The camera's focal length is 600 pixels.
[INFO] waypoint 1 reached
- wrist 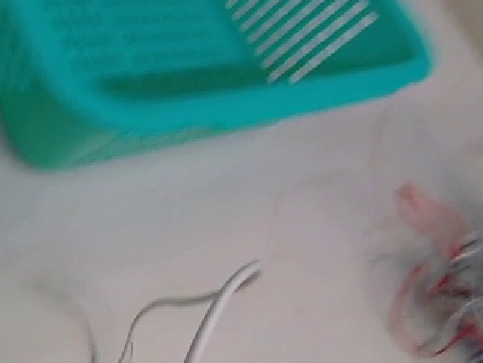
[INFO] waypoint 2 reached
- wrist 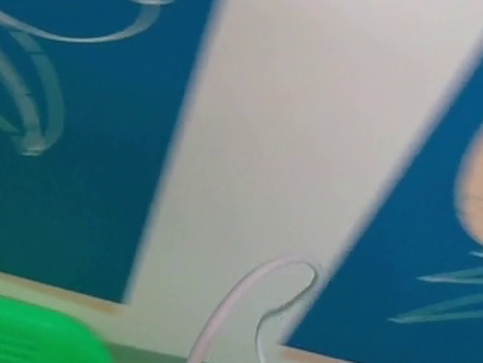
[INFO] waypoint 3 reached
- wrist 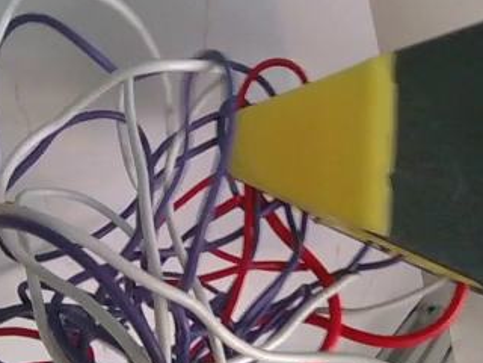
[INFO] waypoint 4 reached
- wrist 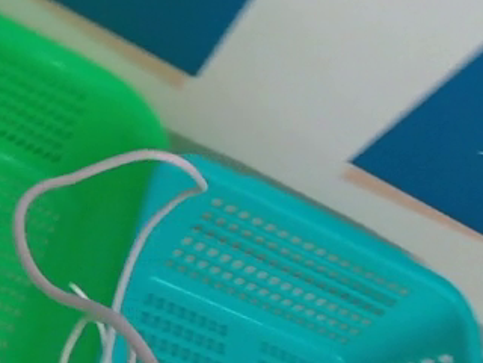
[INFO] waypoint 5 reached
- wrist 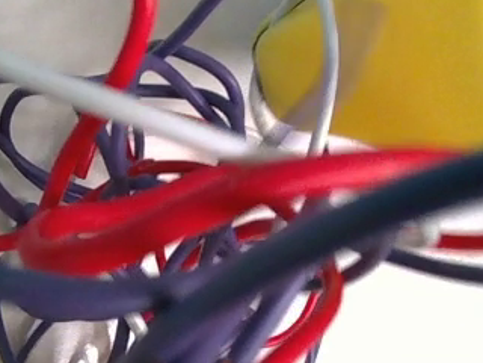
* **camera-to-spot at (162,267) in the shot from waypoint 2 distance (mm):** 404
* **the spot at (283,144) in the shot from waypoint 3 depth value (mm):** 131
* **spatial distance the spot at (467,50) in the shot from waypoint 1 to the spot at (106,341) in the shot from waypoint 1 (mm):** 562
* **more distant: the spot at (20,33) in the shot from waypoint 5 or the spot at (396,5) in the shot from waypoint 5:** spot at (20,33) in the shot from waypoint 5
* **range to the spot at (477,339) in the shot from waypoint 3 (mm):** 647
